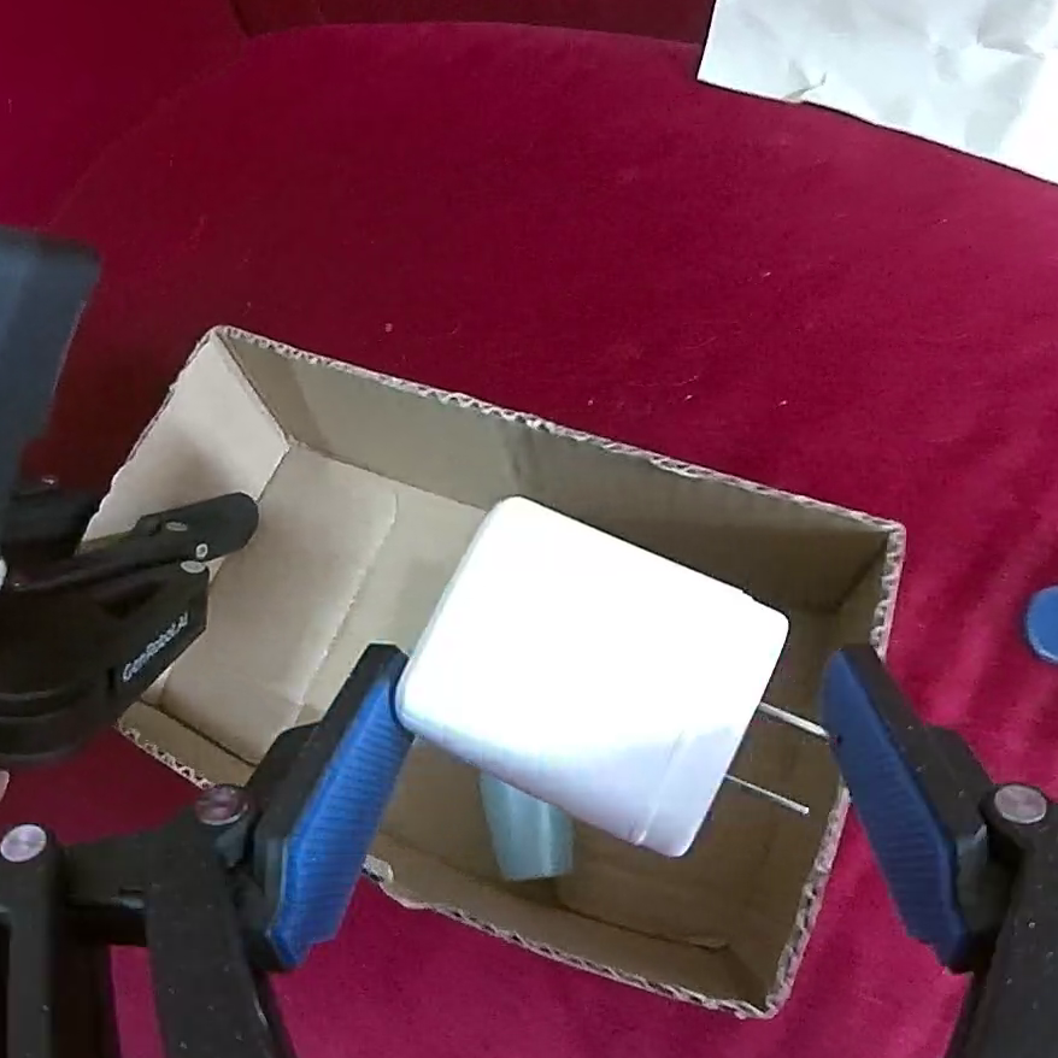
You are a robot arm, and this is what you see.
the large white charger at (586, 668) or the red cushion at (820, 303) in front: the large white charger
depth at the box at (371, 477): 25cm
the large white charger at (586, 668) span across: 5cm
